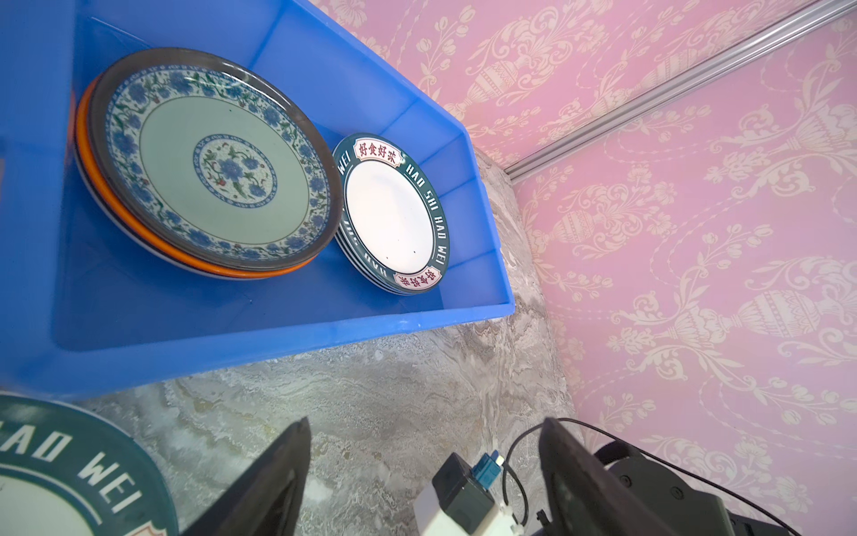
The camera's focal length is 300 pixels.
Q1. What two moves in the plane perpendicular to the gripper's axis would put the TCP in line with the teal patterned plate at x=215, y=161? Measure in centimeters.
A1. 14.1 cm left and 5.4 cm up

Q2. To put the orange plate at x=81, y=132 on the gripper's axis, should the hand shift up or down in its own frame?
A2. up

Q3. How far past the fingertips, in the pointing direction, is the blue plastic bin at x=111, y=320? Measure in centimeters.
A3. about 7.4 cm

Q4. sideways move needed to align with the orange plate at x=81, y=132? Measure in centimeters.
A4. 16.9 cm left

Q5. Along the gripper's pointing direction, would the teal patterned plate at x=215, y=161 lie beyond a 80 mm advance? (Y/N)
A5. Y

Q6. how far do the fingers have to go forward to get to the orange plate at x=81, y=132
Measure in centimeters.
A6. about 10.2 cm

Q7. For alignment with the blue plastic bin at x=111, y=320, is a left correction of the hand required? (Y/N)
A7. Y

